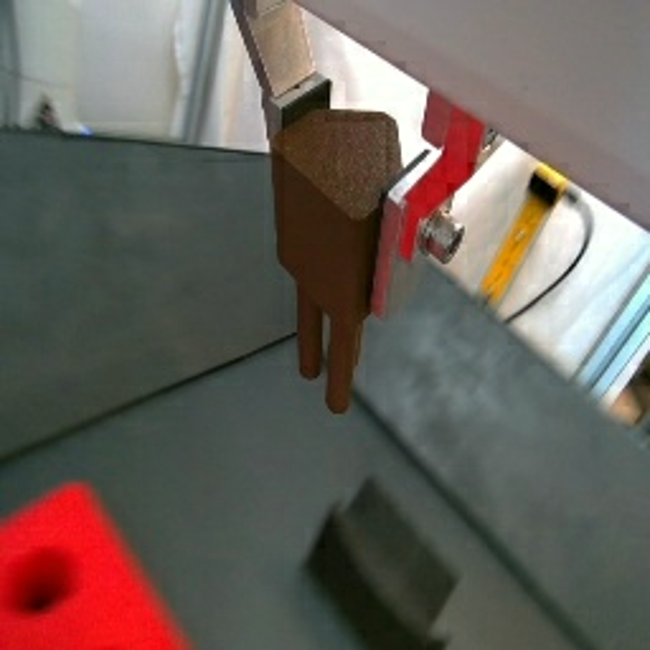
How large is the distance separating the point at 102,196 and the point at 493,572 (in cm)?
54.5

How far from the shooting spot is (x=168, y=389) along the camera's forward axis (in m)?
0.456

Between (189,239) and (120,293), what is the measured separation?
9.9 cm

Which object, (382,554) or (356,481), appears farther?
(356,481)

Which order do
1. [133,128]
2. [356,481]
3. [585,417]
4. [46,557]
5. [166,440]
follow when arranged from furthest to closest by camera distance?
[133,128]
[585,417]
[356,481]
[166,440]
[46,557]

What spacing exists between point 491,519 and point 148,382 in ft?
1.433

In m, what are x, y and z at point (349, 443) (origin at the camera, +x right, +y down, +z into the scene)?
(0.042, 0.114, 0.522)

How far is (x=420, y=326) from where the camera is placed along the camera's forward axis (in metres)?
0.602

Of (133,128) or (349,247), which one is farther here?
(133,128)

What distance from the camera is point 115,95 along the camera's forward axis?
86.7 centimetres

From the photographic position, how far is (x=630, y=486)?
49.5 cm

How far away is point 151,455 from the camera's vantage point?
39.4cm

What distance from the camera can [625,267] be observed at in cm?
56.7

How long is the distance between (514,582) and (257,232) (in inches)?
18.70

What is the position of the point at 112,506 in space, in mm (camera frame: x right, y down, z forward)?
(-179, 118, 346)

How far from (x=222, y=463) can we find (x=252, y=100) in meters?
0.723

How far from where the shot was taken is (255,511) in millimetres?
401

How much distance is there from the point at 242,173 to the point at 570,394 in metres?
0.505

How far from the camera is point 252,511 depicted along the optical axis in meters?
0.400

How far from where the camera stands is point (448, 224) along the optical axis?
0.351 feet

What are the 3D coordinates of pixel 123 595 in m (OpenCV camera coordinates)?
(-0.128, 0.133, 0.260)

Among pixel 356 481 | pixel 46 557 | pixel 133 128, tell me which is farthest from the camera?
pixel 133 128

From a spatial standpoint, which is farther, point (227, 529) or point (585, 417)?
point (585, 417)
